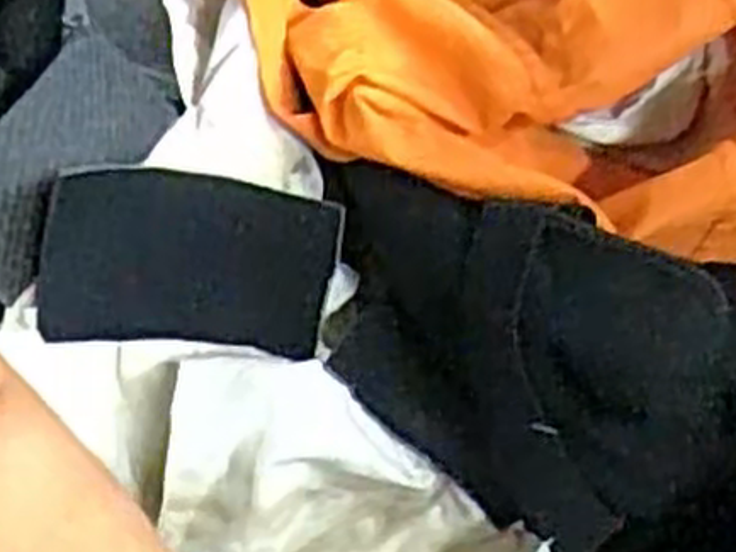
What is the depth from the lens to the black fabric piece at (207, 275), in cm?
48.2
